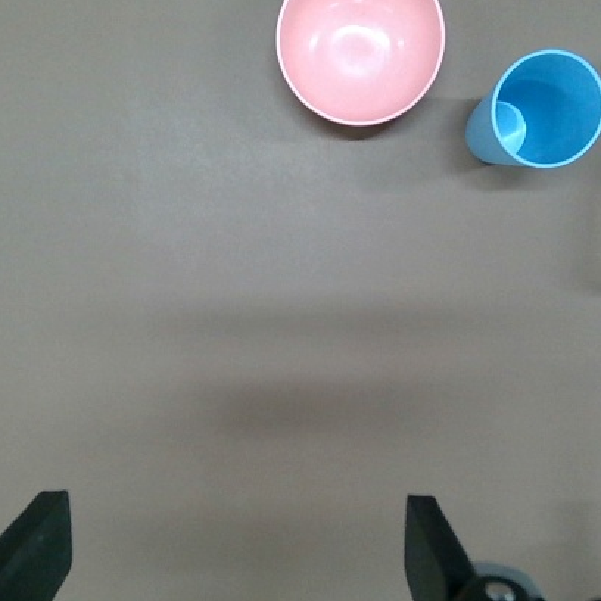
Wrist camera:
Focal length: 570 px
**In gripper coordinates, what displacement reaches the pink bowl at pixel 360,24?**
right by 8.2 cm, up by 25.6 cm and forward by 35.2 cm

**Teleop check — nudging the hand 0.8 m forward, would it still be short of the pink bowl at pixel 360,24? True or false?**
false

